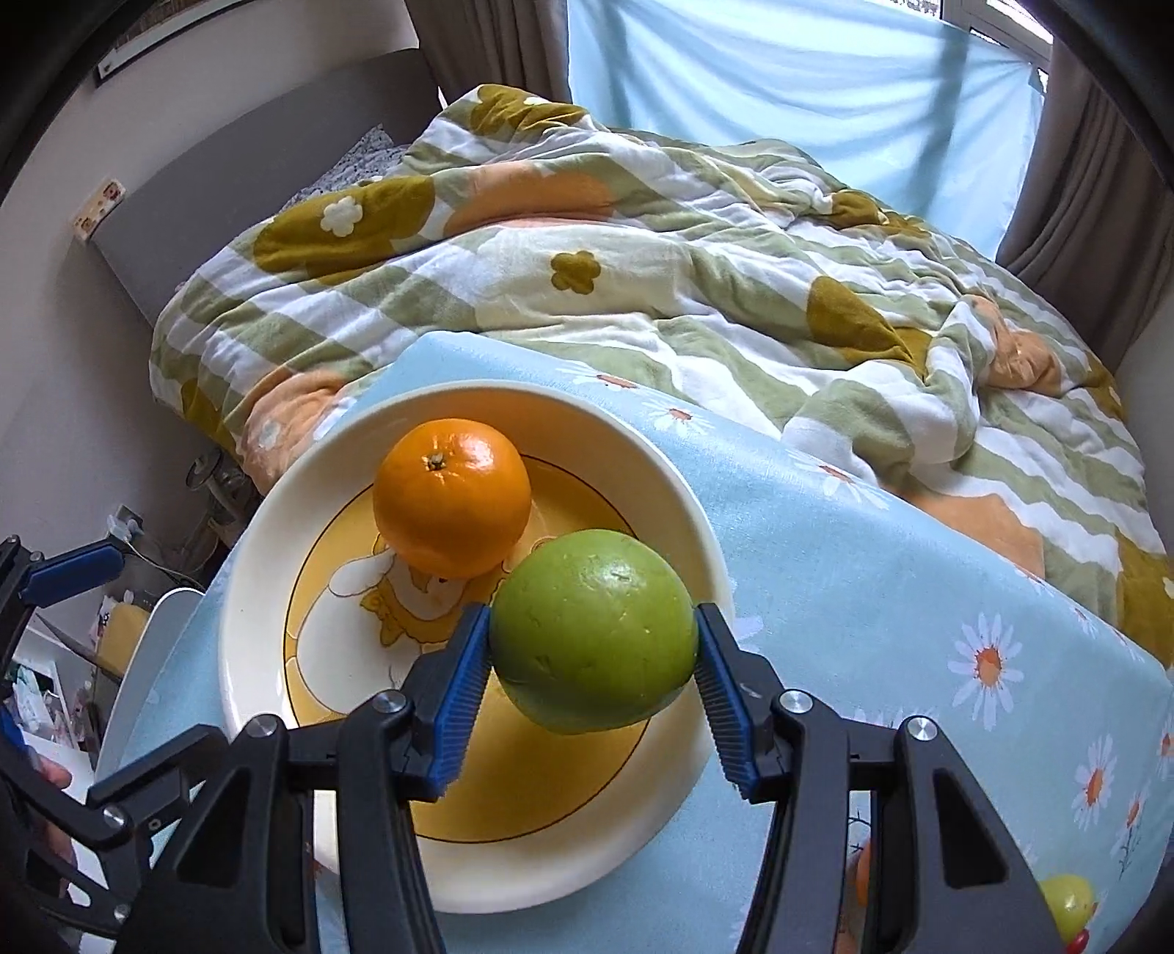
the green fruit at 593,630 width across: 4.9 cm
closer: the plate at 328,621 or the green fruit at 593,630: the green fruit
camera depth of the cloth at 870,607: 15.7 cm
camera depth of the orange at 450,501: 13.8 cm
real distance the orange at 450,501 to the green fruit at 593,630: 7.0 cm
